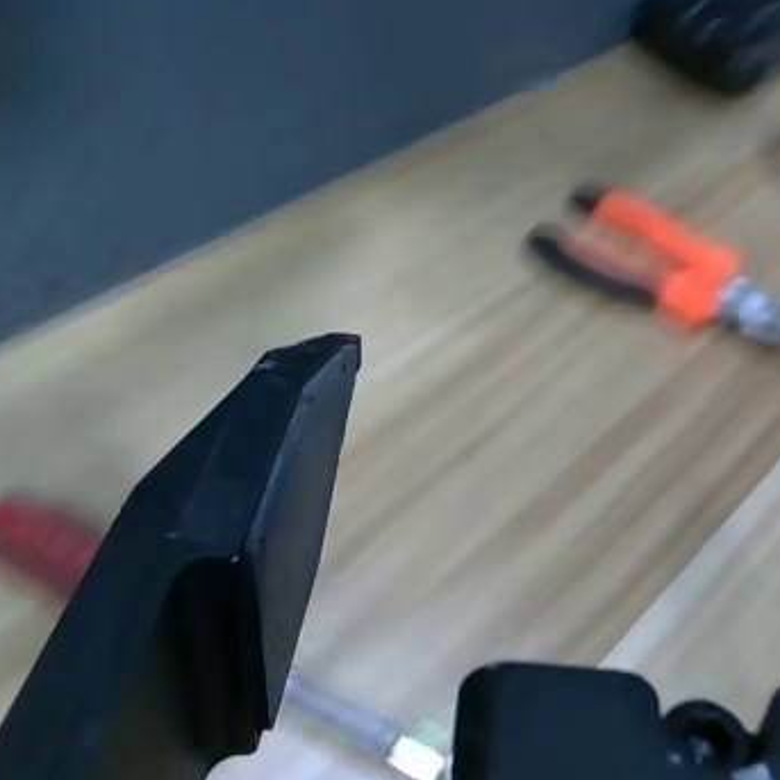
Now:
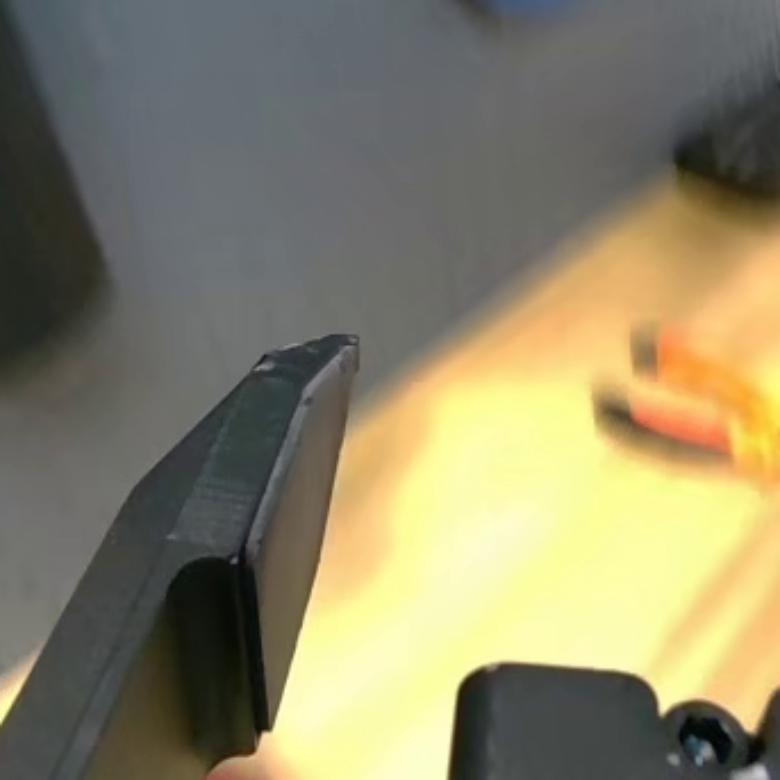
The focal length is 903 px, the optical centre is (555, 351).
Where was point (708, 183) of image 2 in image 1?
[662, 63]
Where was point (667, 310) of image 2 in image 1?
[610, 165]
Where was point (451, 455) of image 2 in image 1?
[372, 270]
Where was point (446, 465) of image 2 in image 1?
[367, 278]
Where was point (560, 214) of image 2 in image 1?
[514, 47]
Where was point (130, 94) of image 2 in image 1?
out of view
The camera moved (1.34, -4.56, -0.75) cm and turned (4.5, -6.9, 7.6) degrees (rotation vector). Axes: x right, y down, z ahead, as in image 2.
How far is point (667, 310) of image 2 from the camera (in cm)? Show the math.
In image 1: (610, 165)
Lens distortion: small
Without the rotation = (610, 165) rotated by (-4.5, 6.9, -7.6) degrees = (698, 223)
Parallax in y = 223 − 310 = -87 px
Pixels from centre = 223 − 351 = -128 px
Depth = (focal length × move down − pixels from centre × move ahead) ÷ parallax = (903 × (-4.56) − (-128) × (-0.75)) ÷ (-87) = (-4117.68 − 96) ÷ (-87) = -4213.68 ÷ (-87) = 48.4 cm
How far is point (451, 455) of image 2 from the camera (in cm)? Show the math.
In image 1: (372, 270)
Lens distortion: small
Without the rotation = (372, 270) rotated by (-4.5, 6.9, -7.6) degrees = (479, 359)
Parallax in y = 359 − 455 = -96 px
Pixels from centre = 359 − 351 = 8 px
Depth = (focal length × move down − pixels from centre × move ahead) ÷ parallax = (903 × (-4.56) − 8 × (-0.75)) ÷ (-96) = (-4117.68 − (-6)) ÷ (-96) = -4111.68 ÷ (-96) = 42.8 cm
